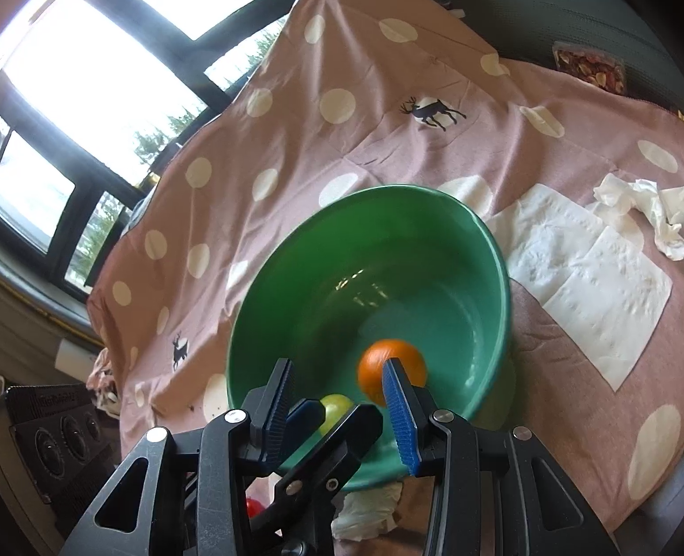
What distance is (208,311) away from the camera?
1.395 ft

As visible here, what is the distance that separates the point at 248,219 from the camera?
464 millimetres

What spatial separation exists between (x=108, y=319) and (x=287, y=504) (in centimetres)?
81.7

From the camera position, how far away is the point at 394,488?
0.14 m

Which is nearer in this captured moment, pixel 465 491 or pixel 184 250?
pixel 465 491

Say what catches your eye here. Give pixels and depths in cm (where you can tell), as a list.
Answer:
- bowl [385, 191]: 19.6 cm
- green fruit [336, 409]
- orange [376, 363]
- flat paper napkin [583, 279]

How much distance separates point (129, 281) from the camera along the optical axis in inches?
21.79

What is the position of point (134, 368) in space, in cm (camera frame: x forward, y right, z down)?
(54.7, -56.0, 23.4)

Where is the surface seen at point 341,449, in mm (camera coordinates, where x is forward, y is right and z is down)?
(89, 0, 65)

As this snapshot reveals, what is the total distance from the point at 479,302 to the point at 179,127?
4.526 ft

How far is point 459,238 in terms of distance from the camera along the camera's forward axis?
0.568 ft

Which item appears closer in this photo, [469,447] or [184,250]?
[469,447]

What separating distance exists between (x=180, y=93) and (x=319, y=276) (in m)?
1.24

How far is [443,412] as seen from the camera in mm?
75

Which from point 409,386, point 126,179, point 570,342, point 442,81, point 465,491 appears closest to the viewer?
point 465,491

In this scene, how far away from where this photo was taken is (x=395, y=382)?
9.6cm

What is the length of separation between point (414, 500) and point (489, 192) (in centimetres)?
27.9

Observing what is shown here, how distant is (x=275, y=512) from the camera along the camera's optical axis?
6.1 cm
